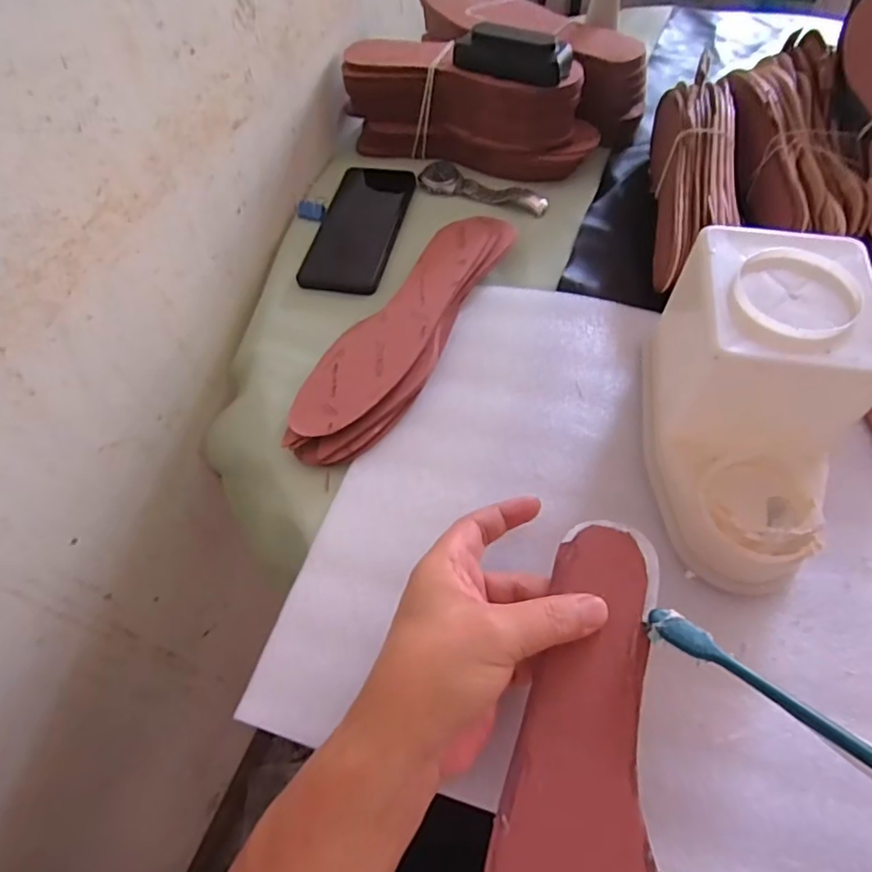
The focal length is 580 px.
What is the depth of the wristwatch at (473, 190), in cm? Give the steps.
Edges: (419, 173), (548, 201)
True span ≈ 13.3 cm
Apparent span = √((548 − 419)² + (201 − 173)²) = 132 px
Depth = focal length × true span / apparent span = 580 × 13.3 / 132 = 58.4 cm
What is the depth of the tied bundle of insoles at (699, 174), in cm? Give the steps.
Edges: (707, 56), (658, 293)
True span ≈ 21.2 cm
Apparent span = √((707 − 658)² + (293 − 56)²) = 242 px
Depth = focal length × true span / apparent span = 580 × 21.2 / 242 = 50.8 cm
